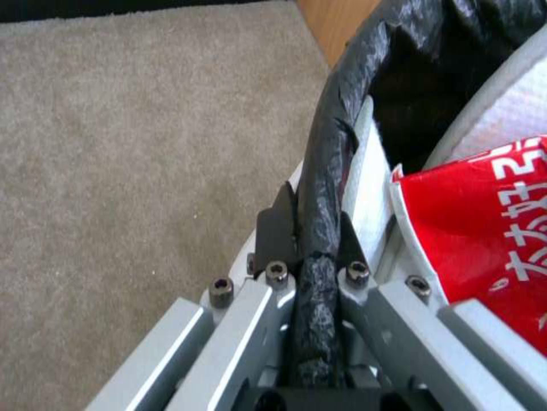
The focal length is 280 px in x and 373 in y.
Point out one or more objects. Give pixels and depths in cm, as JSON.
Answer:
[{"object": "red packet", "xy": [485, 229], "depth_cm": 13.9}]

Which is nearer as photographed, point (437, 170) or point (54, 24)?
point (437, 170)

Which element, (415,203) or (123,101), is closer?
(415,203)

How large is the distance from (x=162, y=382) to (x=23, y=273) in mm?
464

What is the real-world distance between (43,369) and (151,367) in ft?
1.388

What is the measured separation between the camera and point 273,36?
2.352 feet

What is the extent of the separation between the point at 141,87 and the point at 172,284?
1.026 ft

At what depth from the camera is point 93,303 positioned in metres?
0.404

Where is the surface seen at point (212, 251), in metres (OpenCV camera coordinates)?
(-0.104, 0.061, 0.480)

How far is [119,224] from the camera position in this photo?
45.3 cm

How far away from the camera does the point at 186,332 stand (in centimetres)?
7.8

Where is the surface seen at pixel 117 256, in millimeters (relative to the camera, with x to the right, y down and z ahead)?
(-245, 62, 435)

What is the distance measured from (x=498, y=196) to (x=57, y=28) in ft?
2.394

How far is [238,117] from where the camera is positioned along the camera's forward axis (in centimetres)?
59.5

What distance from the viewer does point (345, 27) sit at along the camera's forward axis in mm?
660

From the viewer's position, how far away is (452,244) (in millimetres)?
144

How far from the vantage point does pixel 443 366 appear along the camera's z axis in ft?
0.202

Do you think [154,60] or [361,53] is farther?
[154,60]
